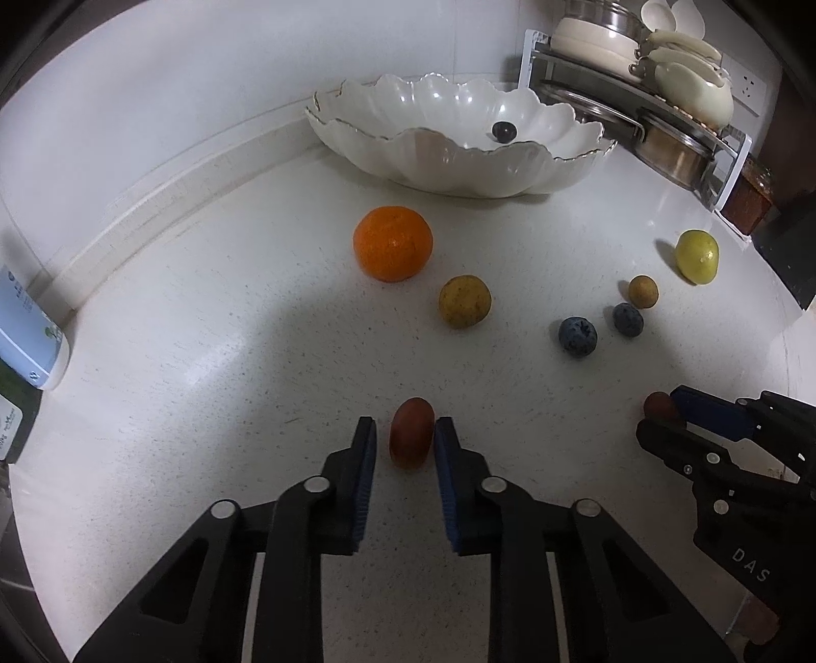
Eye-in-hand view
Input: If someone named the wrong side of the small tan fruit at pixel (643,291) for the red grape at pixel (411,432) from the camera's view, which side would a correction say: right or left?
Output: Left.
Input: If the robot must leave behind whichever item appears nearer the top of the photo, which of the red grape at pixel (411,432) or the small tan fruit at pixel (643,291) does it take?
Output: The red grape.
Input: To drag the brown-yellow fruit at pixel (465,300) away from the small tan fruit at pixel (643,291), should I pull it rightward in the picture?
Output: No.
